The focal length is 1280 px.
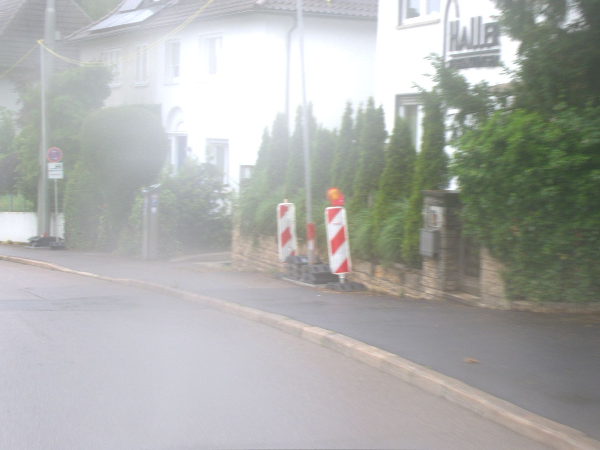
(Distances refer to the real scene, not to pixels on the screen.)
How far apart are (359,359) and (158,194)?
20.6 m

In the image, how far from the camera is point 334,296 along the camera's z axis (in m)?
19.9

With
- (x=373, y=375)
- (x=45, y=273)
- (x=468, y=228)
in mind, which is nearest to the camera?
(x=373, y=375)

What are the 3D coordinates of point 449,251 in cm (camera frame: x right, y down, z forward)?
(196, 34, 1679)

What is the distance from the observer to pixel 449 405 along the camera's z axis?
32.0ft

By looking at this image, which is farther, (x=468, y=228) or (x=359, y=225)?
(x=359, y=225)

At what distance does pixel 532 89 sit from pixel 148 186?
16221 millimetres

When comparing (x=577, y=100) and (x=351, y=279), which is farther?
(x=351, y=279)

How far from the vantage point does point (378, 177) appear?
19776 millimetres

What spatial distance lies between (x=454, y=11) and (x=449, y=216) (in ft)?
35.5

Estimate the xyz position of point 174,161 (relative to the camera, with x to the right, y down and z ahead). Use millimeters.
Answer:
(-3187, -1599, 32680)

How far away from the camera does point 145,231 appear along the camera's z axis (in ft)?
102

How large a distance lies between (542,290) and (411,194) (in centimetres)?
412

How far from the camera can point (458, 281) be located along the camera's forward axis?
16.7 metres

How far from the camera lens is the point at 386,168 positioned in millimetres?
19810

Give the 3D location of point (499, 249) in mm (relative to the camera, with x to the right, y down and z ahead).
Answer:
(2377, 297, 15306)

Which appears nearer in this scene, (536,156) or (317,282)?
(536,156)

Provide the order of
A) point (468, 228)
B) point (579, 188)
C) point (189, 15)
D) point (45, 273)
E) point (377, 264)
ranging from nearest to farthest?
1. point (579, 188)
2. point (468, 228)
3. point (377, 264)
4. point (45, 273)
5. point (189, 15)

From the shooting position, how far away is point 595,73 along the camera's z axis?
587 inches

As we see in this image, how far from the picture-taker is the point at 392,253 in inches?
730

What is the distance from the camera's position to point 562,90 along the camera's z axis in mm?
14392

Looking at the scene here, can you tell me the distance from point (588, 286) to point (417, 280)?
407 cm

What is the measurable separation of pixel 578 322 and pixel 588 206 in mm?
1365
